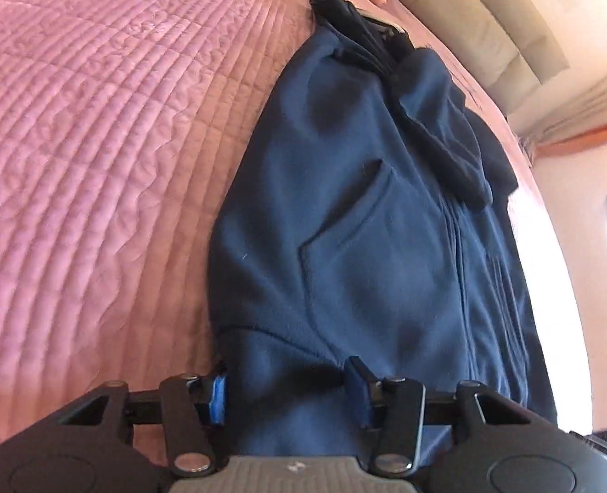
As far as I can tell, the point at (164, 131) is 18.4 centimetres from the camera.
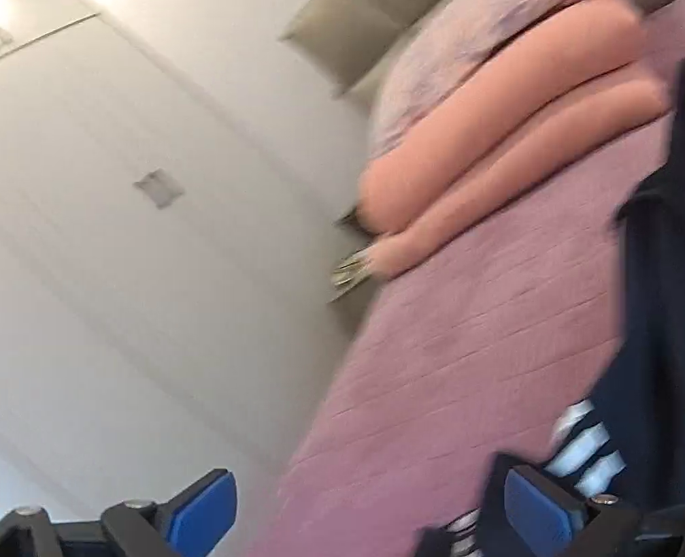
As far as I can tell, the point at (349, 512) is 46.9 centimetres from the camera.
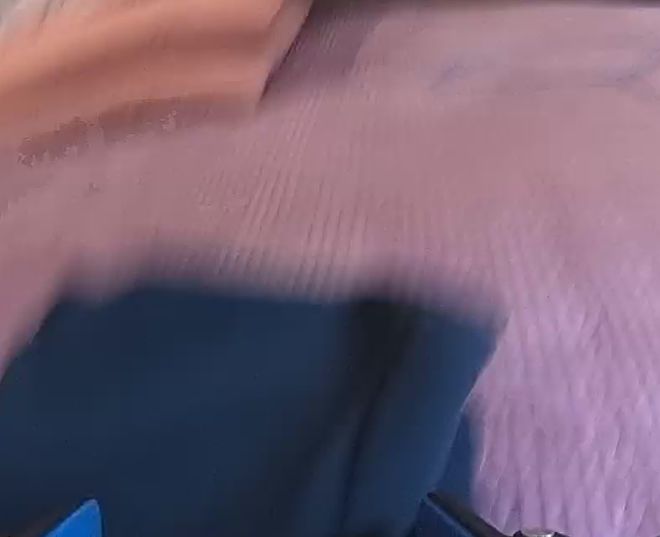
As far as I can tell, the point at (443, 132) is 61.6 centimetres from the camera.
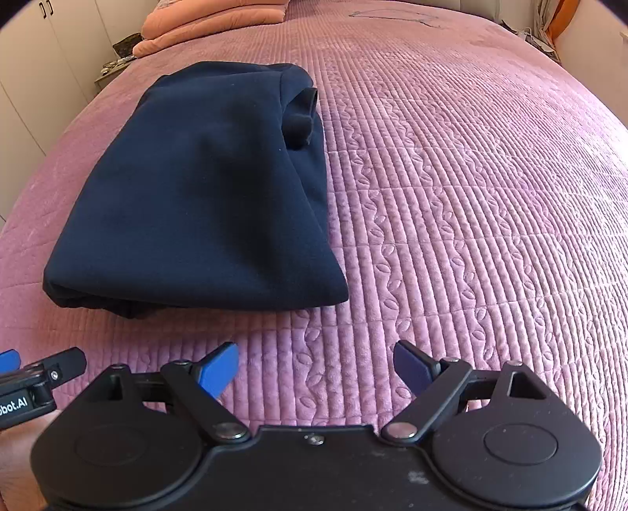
As far as I can tell, the point at (341, 51) is 47.4 centimetres from the camera.
